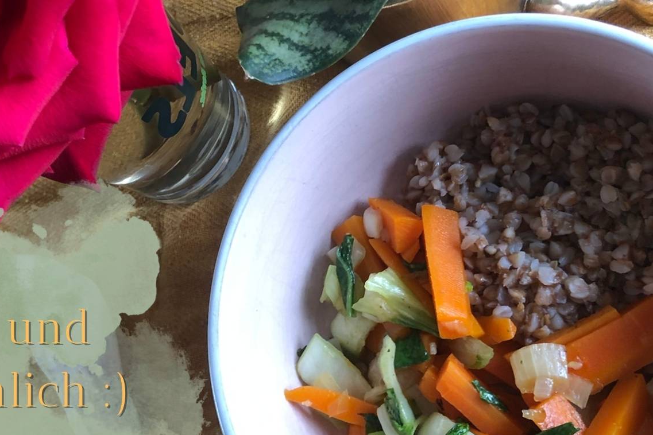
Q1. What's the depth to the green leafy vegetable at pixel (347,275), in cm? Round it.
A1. 30 cm

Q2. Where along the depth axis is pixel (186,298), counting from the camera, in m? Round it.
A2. 0.34 m

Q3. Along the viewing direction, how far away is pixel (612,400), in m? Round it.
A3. 0.29 m

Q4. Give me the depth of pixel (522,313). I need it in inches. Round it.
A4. 11 in

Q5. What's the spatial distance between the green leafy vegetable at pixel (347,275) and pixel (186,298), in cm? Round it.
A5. 6 cm

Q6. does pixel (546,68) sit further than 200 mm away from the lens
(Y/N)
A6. Y

